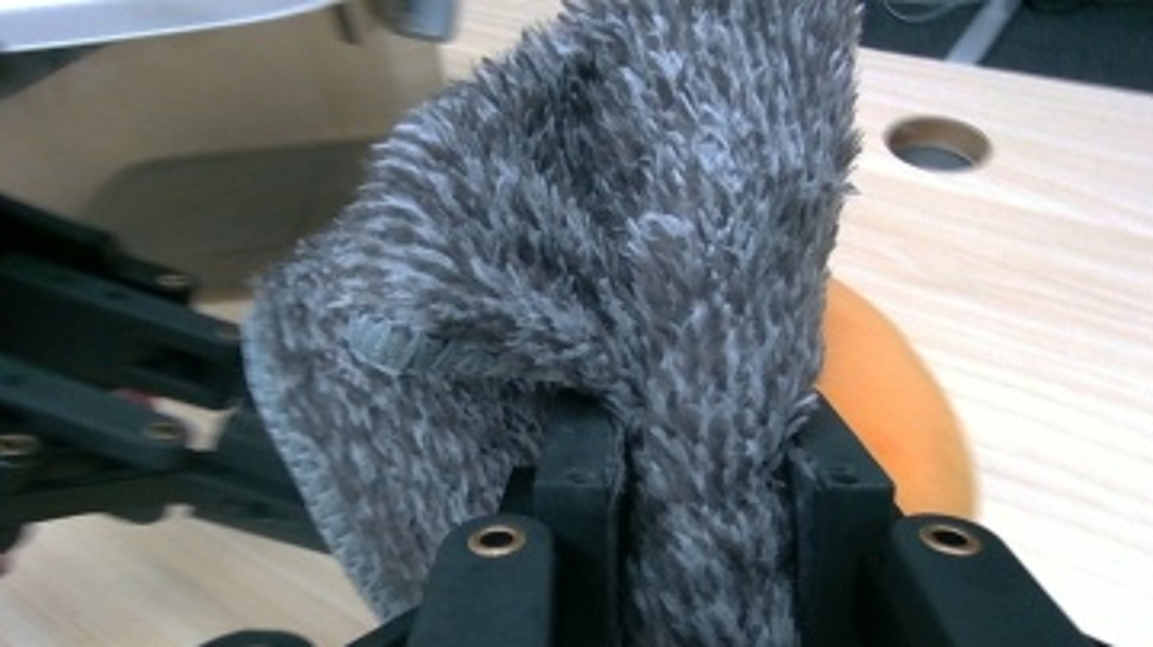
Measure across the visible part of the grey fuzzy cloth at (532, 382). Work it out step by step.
True size ~ 7.6 cm
Endpoints: (254, 384), (811, 382)
Size in the image = sqrt((811 - 254)**2 + (384 - 382)**2) = 557 px
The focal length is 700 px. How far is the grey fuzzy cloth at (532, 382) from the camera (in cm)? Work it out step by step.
Depth = focal length * true size / size in the image = 700 * 7.6 / 557 = 9.6 cm
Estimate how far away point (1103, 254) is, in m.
0.290
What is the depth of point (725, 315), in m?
0.084
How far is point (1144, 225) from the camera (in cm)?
29.9
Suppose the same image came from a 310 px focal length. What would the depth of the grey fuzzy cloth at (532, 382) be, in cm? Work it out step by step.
Depth = focal length * true size / size in the image = 310 * 7.6 / 557 = 4.2 cm
